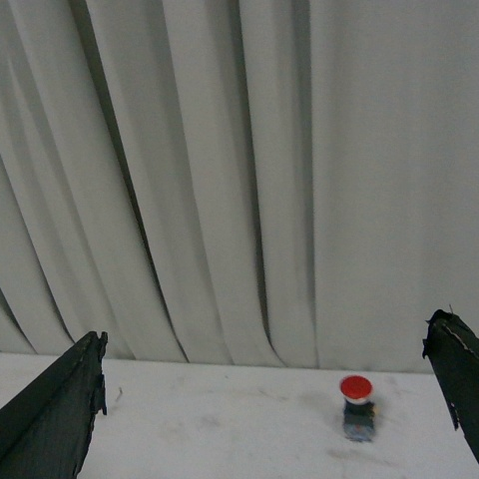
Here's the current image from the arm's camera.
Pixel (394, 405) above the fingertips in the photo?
No
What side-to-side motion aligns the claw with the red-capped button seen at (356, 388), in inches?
Right: 6.3 in
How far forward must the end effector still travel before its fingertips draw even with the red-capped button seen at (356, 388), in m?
~0.252 m
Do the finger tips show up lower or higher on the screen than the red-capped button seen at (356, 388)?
Higher
